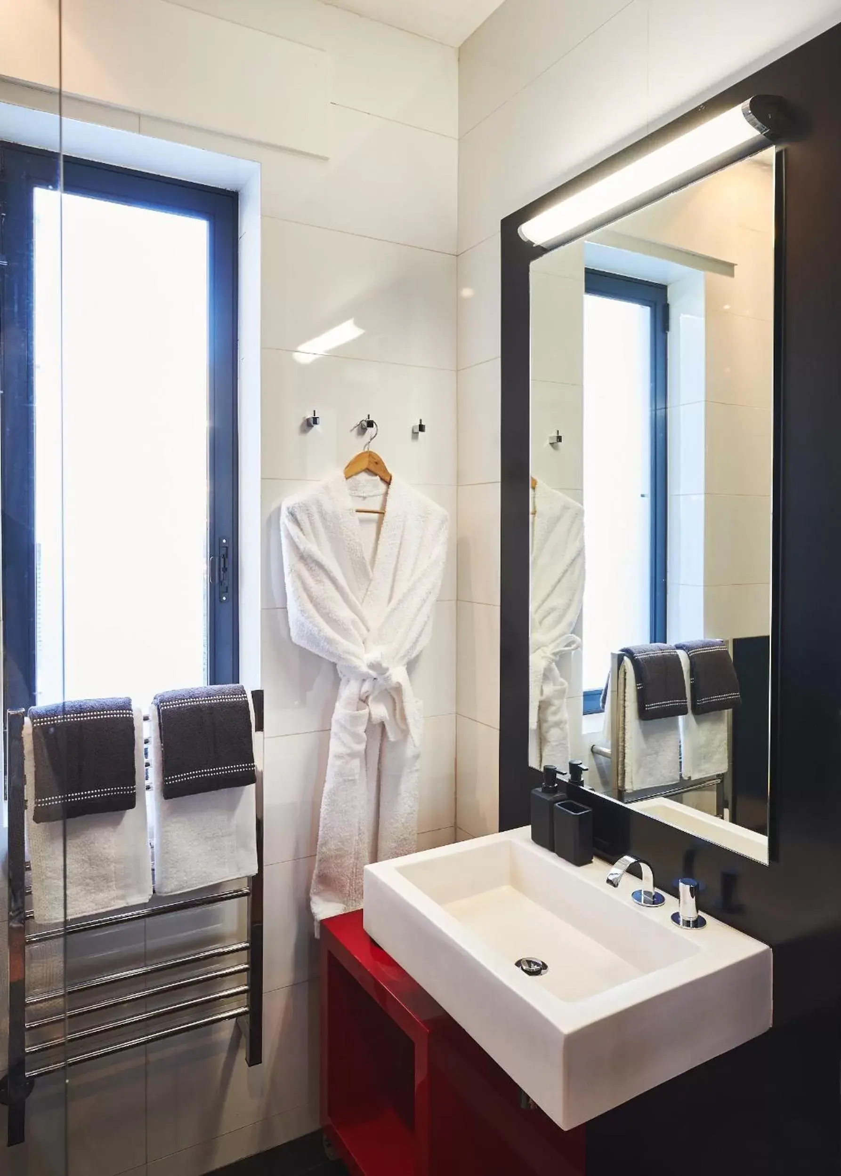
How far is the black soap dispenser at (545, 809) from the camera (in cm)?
153.6
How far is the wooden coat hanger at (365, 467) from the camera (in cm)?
179.9
